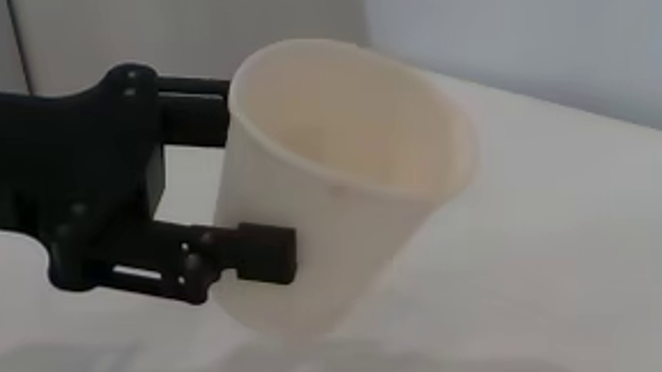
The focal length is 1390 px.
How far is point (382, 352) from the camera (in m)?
0.518
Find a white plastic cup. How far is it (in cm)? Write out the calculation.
Location: (350, 145)
Opposite edges: (231, 106), (393, 255)
Size in the image = sqrt((393 - 231)**2 + (255 - 106)**2) = 220 px
True size ~ 6.9 cm
Depth = focal length * true size / size in the image = 1390 * 6.9 / 220 = 43.6 cm
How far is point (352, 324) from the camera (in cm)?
54.2
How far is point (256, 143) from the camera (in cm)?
41.2
